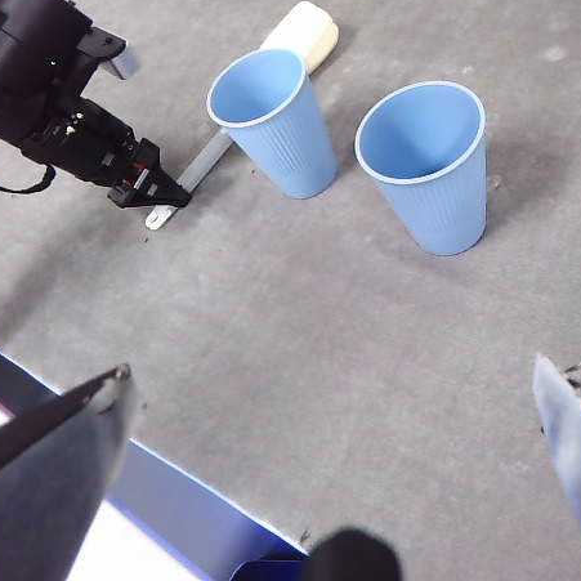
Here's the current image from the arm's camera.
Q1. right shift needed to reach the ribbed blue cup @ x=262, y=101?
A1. no

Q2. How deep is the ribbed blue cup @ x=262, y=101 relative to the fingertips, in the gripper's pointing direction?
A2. About 0.384 m.

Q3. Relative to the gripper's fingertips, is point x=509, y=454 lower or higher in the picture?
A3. Lower.

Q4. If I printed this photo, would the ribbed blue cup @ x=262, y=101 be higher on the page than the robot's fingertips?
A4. Yes.

